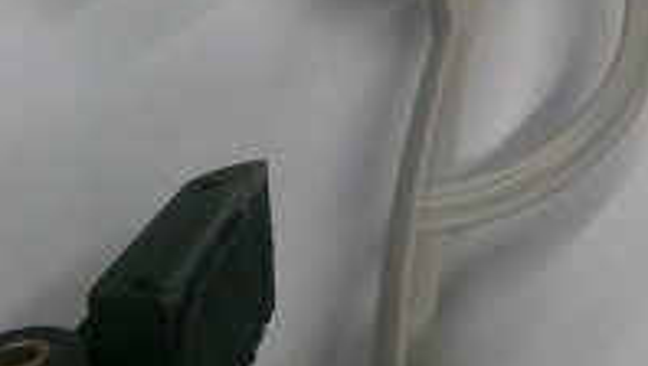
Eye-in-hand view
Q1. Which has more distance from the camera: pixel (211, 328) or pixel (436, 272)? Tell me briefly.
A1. It's pixel (436, 272).

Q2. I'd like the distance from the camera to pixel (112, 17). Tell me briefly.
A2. Around 16.8 cm.

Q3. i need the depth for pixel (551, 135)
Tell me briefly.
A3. It's roughly 16.5 cm from the lens.

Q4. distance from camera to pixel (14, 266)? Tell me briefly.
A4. Its depth is about 14.3 cm.

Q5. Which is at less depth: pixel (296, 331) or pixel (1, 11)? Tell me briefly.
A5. It's pixel (296, 331).

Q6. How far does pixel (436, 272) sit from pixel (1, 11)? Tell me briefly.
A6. I get 11.1 cm.

